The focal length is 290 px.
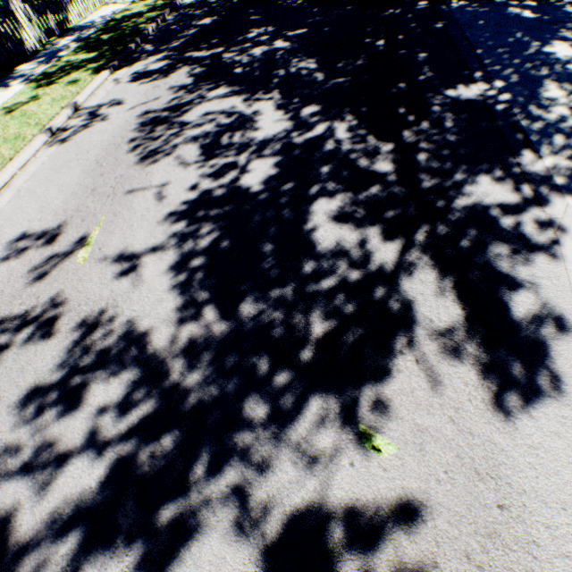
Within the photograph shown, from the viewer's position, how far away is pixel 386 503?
7.49 ft

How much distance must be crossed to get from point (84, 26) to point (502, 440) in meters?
15.9

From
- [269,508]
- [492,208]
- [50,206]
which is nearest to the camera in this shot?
[269,508]

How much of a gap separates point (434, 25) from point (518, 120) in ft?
16.1

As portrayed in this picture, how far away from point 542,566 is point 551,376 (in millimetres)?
1484

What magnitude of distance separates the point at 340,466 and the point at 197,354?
1.77 meters

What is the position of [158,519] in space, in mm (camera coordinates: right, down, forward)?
(-1043, 1914, 2342)

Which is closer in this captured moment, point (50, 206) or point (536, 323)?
point (536, 323)

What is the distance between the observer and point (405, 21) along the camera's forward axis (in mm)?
7926

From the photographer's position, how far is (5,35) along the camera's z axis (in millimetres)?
8352

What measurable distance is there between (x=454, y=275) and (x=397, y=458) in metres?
2.10

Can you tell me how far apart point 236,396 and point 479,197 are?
4.14m

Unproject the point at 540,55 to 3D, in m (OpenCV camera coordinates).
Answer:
(5.37, -4.86, 6.04)

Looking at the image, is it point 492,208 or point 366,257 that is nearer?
point 366,257

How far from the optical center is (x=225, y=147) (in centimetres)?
529

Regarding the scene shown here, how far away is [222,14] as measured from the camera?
9836mm

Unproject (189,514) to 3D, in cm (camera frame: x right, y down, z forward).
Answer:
(-79, 187, 235)

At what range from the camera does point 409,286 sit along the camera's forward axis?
3.34 metres

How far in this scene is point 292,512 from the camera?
230cm

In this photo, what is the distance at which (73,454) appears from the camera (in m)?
2.67

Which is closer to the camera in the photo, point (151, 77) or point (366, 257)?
point (366, 257)

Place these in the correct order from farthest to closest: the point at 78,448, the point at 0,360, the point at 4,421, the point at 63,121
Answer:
the point at 63,121 > the point at 0,360 > the point at 4,421 > the point at 78,448

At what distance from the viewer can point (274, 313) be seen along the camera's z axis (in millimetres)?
3305
